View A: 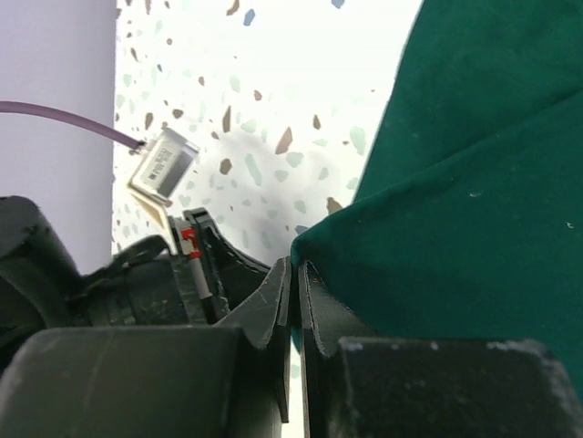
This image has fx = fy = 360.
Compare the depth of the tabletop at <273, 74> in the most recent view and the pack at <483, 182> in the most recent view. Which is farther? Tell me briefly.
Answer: I'd go with the tabletop.
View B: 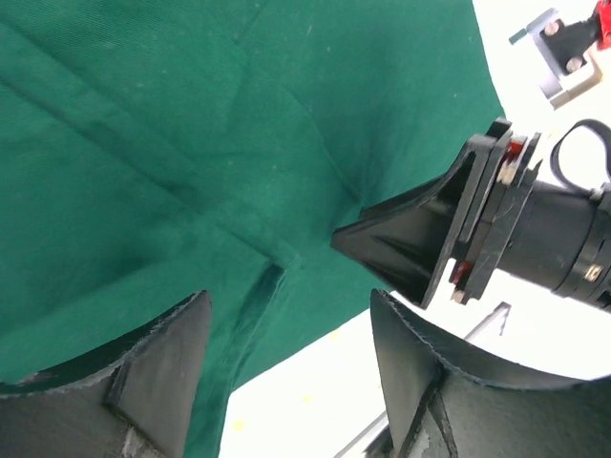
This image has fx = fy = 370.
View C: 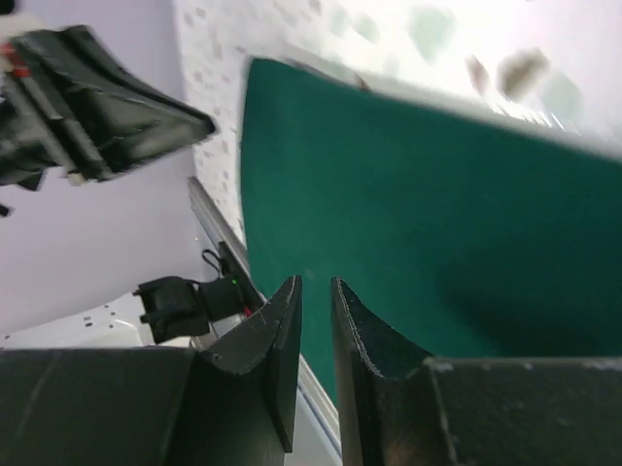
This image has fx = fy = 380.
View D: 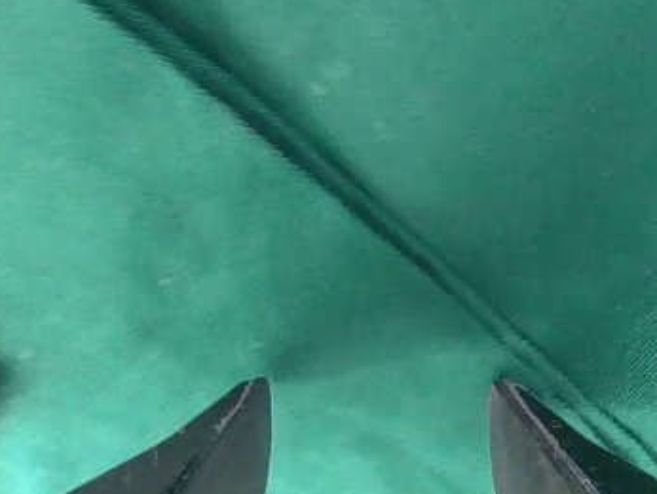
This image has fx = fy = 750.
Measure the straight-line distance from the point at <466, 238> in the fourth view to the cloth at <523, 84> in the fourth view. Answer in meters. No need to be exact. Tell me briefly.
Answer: The distance is about 0.03 m.
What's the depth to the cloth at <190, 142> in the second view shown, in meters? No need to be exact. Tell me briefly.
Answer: It's 0.19 m away.
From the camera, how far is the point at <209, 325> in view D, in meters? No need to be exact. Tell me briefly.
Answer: About 0.15 m from the camera.
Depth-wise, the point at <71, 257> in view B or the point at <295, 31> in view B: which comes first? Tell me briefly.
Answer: The point at <71, 257> in view B is closer to the camera.
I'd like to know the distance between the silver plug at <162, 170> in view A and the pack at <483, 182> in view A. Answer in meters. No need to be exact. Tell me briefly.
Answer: Around 0.18 m, point to point.
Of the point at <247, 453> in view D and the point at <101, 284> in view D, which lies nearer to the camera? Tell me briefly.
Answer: Looks like the point at <247, 453> in view D.
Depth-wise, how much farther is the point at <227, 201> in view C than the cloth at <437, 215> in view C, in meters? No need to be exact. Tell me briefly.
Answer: That's about 0.40 m.
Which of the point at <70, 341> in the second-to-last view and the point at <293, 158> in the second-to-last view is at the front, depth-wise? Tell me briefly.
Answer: The point at <293, 158> in the second-to-last view is in front.
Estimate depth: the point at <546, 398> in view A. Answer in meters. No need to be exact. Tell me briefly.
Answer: Estimated at 0.03 m.
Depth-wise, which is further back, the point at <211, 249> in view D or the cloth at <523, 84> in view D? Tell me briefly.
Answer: The point at <211, 249> in view D, it's more distant.
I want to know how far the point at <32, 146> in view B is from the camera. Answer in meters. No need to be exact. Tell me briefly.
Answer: The camera is 0.15 m from the point at <32, 146> in view B.
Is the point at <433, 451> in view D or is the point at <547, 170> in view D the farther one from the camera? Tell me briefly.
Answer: The point at <433, 451> in view D is further.
